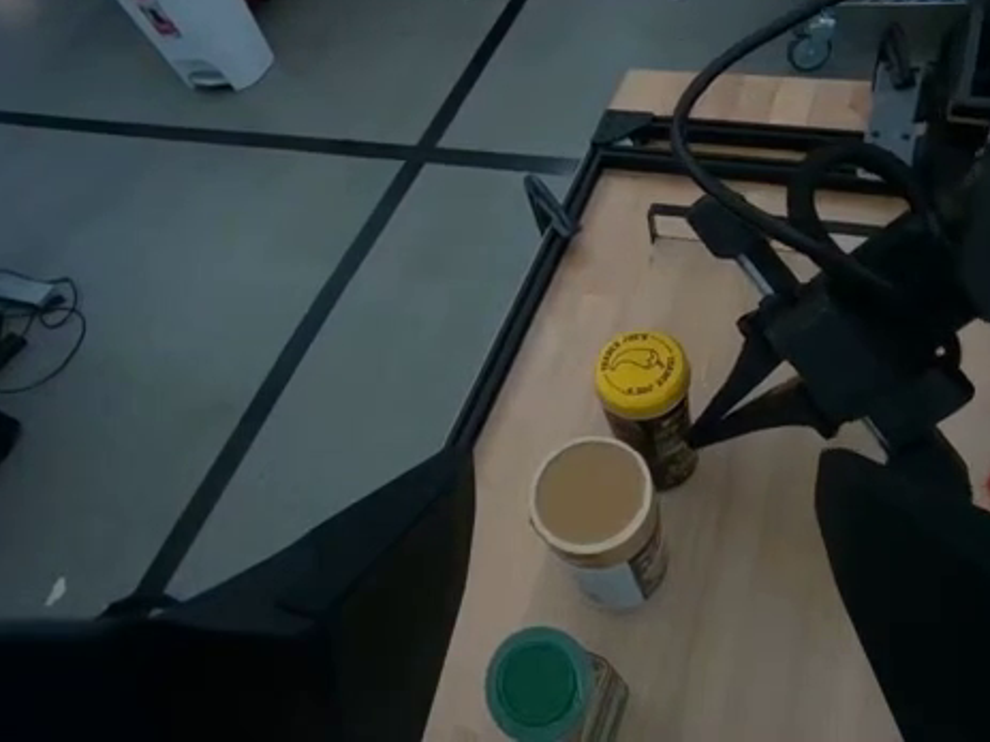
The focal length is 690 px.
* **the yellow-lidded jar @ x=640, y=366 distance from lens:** 35.4 cm.
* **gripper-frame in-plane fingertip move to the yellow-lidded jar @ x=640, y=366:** 1.6 cm right, 6.6 cm down.
